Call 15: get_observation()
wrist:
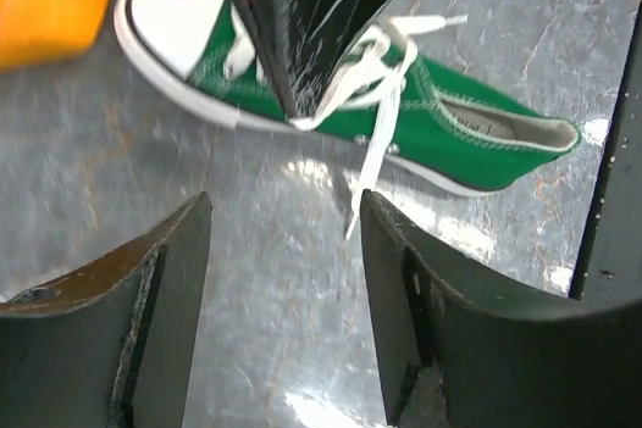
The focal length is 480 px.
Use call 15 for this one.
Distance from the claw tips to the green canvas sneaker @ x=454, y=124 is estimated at 5.4 inches.
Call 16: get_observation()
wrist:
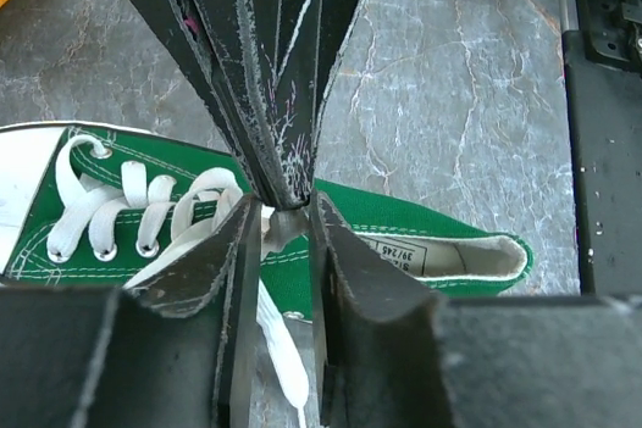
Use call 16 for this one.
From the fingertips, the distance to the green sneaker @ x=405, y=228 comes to 3.1 inches.
